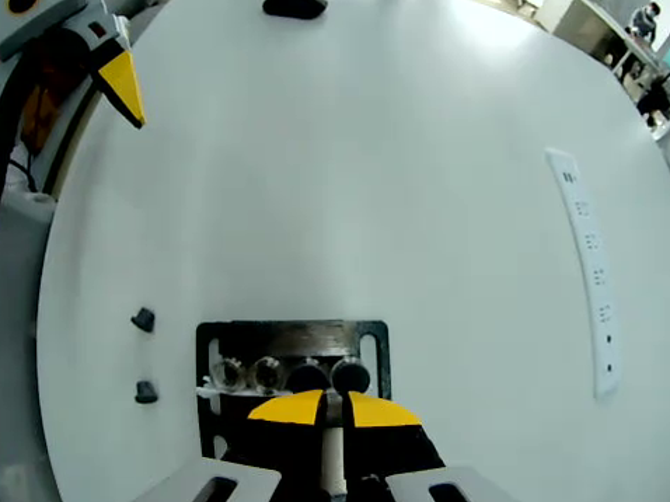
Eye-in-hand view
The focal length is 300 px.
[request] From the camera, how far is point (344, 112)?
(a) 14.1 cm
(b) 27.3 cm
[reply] (b)
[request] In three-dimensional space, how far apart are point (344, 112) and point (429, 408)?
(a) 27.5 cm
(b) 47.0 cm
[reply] (a)
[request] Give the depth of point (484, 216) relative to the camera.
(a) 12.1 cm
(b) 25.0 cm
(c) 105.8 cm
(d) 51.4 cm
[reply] (b)
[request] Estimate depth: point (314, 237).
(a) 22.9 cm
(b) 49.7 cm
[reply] (a)
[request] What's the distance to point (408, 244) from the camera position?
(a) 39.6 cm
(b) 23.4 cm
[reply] (b)
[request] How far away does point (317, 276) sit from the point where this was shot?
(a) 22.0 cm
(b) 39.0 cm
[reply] (a)
